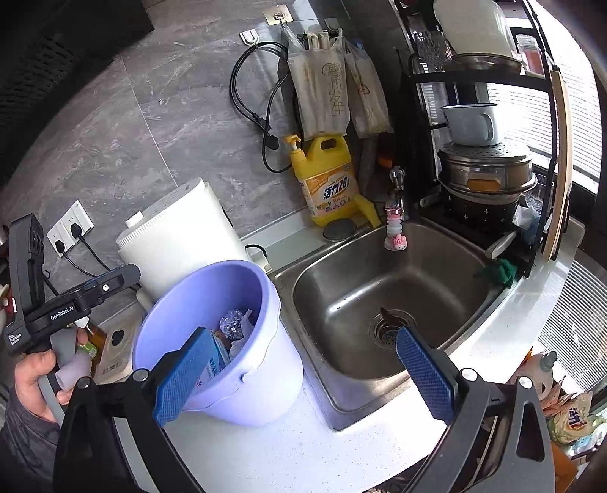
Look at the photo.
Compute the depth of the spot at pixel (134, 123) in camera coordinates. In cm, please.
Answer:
around 35.7cm
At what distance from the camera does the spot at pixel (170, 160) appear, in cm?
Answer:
around 43.8cm
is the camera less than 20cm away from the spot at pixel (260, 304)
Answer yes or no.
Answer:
no
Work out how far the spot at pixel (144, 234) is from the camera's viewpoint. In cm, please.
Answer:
around 28.5cm
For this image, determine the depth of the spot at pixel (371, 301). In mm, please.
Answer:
around 563mm
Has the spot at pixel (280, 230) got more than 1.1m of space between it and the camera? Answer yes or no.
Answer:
no
